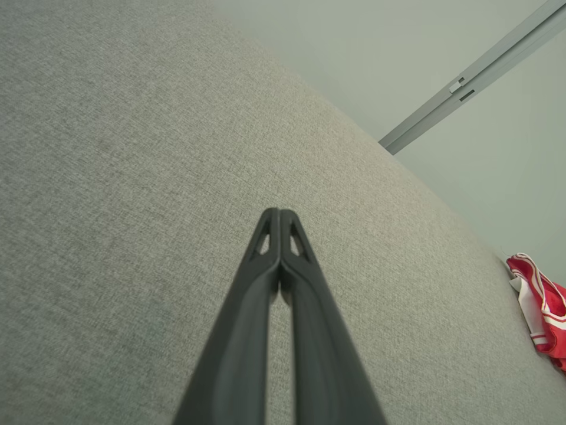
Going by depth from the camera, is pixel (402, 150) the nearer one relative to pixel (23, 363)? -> no
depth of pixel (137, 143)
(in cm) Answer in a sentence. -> From the lens, pixel (137, 143) is about 17.4 centimeters away.
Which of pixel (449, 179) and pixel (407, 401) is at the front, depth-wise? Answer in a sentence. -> Of pixel (449, 179) and pixel (407, 401), the one in front from the camera's view is pixel (407, 401).
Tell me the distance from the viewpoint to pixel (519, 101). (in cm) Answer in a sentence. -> The distance between the lens and pixel (519, 101) is 64.8 centimeters.
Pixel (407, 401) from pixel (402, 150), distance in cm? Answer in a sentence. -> The distance from pixel (407, 401) to pixel (402, 150) is 68.9 centimeters.
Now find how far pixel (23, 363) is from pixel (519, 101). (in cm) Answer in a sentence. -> Pixel (519, 101) and pixel (23, 363) are 89.2 centimeters apart.
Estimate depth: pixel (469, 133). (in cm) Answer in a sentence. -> Pixel (469, 133) is at a depth of 71.8 centimeters.
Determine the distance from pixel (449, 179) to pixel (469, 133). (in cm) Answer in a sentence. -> From pixel (449, 179) to pixel (469, 133) it is 13.8 centimeters.
